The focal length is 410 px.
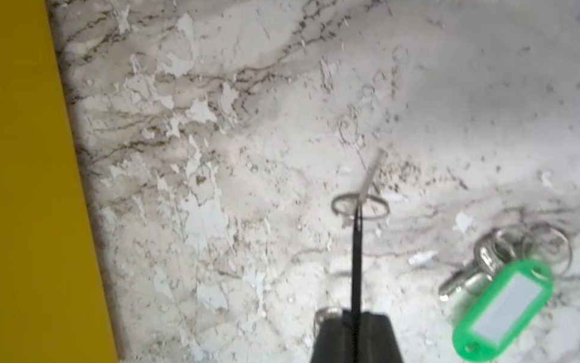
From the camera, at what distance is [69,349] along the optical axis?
0.672 feet

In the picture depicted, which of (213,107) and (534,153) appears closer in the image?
(534,153)

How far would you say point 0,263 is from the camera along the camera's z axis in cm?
17.6

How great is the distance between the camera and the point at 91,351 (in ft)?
0.709

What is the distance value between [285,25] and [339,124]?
4.4 centimetres

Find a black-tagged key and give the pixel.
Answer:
(355, 255)

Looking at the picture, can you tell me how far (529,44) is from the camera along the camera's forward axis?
133mm

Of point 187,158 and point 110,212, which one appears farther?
point 110,212

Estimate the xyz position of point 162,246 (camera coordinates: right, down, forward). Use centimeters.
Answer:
(-6.0, 2.7, 21.3)

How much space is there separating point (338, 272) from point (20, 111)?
148 millimetres

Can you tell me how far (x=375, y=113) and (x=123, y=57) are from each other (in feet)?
0.396

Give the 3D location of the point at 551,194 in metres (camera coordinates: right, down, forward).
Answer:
(0.099, 0.004, 0.144)

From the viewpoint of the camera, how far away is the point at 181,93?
0.618ft

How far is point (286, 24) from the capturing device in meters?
0.163

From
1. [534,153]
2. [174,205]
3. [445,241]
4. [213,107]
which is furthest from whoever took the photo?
[174,205]

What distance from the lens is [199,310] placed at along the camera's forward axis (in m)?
0.215

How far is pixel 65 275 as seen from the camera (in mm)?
203

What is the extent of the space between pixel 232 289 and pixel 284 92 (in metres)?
0.091
